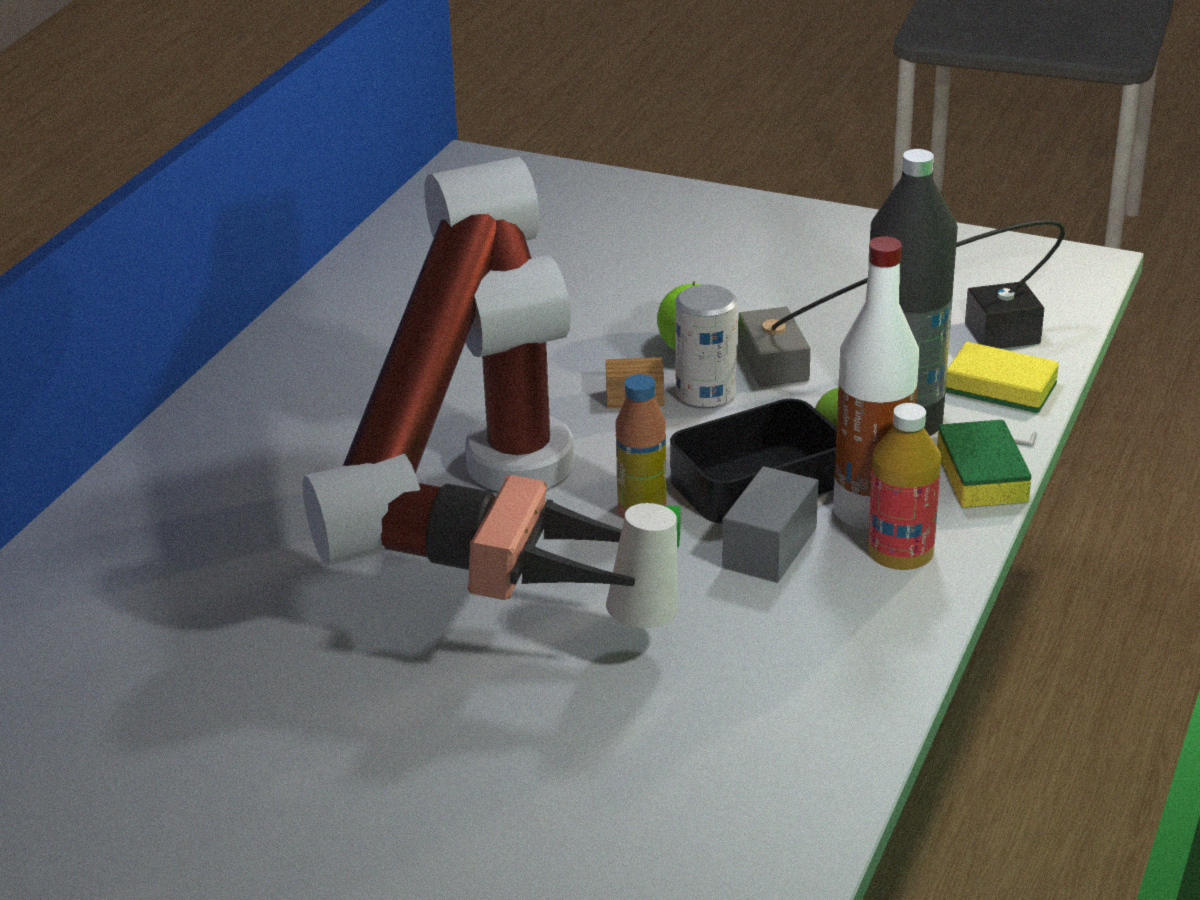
Q1. distance camera the sponge located at (1002, 377)
Roughly is fine.
A1. 2.3m

Q2. distance camera the tray located at (747, 447)
Roughly is fine.
A2. 2.3m

Q3. distance camera the cup located at (647, 567)
Roughly is fine.
A3. 1.9m

Q4. distance camera the point at (947, 247)
Roughly is fine.
A4. 2.2m

Q5. distance camera the bottle located at (904, 493)
Roughly is fine.
A5. 2.0m

Q6. distance camera the point at (759, 523)
Roughly is fine.
A6. 2.1m

Q7. Estimate the real-world distance between the sponge located at (1002, 377) and the cup located at (647, 567). Roughly is fine.
A7. 0.6m

Q8. Next, the distance between the tray located at (747, 447) and the bottle located at (904, 493). Roughly is fine.
A8. 0.3m

